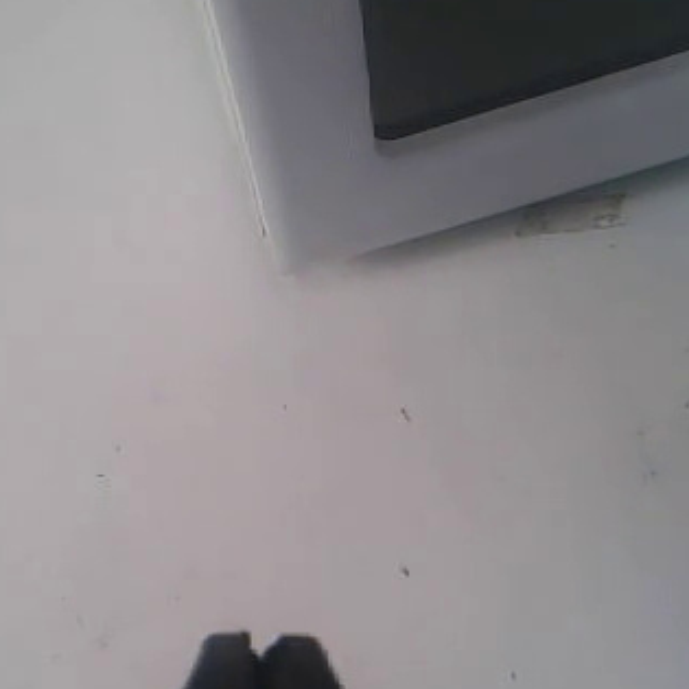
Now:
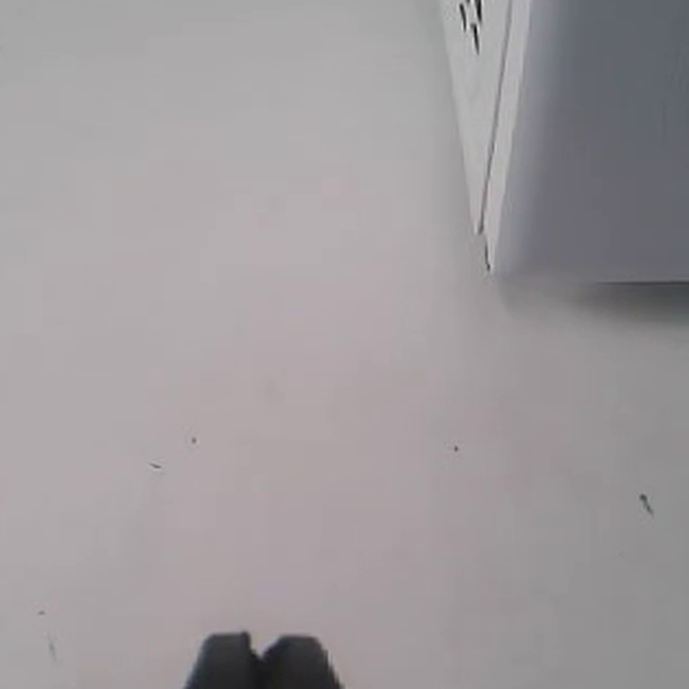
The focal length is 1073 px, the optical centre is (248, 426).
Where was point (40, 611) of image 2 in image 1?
[63, 599]
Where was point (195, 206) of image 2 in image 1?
[61, 248]
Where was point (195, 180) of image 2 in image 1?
[54, 222]
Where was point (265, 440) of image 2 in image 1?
[164, 438]
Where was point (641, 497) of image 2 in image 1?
[402, 410]
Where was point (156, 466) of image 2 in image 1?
[101, 478]
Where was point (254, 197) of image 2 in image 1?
[102, 227]
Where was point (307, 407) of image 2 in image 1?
[184, 404]
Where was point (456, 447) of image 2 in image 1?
[285, 408]
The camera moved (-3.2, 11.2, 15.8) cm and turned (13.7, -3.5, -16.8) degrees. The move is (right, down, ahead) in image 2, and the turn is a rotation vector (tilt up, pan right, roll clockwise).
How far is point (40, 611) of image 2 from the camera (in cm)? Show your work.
Match in image 1: (63, 599)
Lens distortion: small
Without the rotation = (63, 599) rotated by (-13.7, 3.5, 16.8) degrees = (37, 814)
Shift in y = 814 − 611 = 203 px
Pixels from centre = 814 − 426 = 388 px
Depth = (focal length × move down − pixels from centre × move ahead) / shift = (1073 × 11.2 − 388 × 15.8) / 203 = (12017.6 − 6130.4) / 203 = 5887.2 / 203 = 29.0 cm
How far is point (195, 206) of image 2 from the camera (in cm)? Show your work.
Match in image 1: (61, 248)
Lens distortion: small
Without the rotation = (61, 248) rotated by (-13.7, 3.5, 16.8) degrees = (151, 467)
Shift in y = 467 − 206 = 261 px
Pixels from centre = 467 − 426 = 41 px
Depth = (focal length × move down − pixels from centre × move ahead) / shift = (1073 × 11.2 − 41 × 15.8) / 261 = (12017.6 − 647.8) / 261 = 11369.8 / 261 = 43.6 cm
